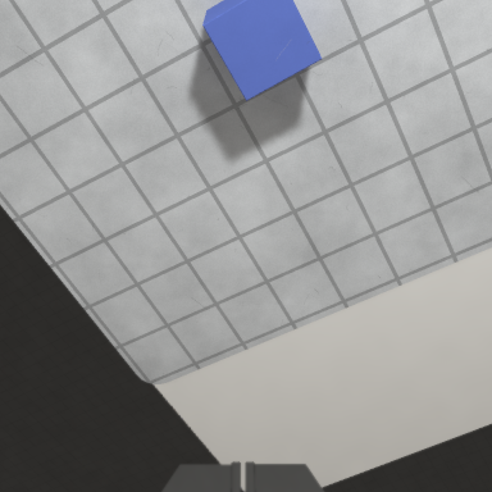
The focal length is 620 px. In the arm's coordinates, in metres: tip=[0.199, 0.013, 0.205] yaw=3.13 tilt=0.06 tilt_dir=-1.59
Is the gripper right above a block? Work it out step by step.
Block: pixel (260, 35)
Going straight down, the gripper lands at: (241, 68)
Error right in the picture ~ 0.010 m
Error up in the picture ~ 0.017 m
Picture right, in the arm's axes = (cos(yaw), sin(yaw)) = (cos(3.13), sin(3.13)) = (-1.000, 0.012)
Picture up, in the arm's axes = (-sin(yaw), cos(yaw)) = (-0.012, -1.000)
Move = error right * picture right + error up * picture up = 0.010 * (-1.000, 0.012) + 0.017 * (-0.012, -1.000) = (-0.010, -0.017) m
New position = tip + move = (0.199, 0.013) + (-0.010, -0.017) = (0.189, -0.004) m
Length of the move = sqrt((-0.010)**2 + (-0.017)**2) = 0.01972 m
Lined up (within 0.02 m)? 0.01972 < 0.02, so yes
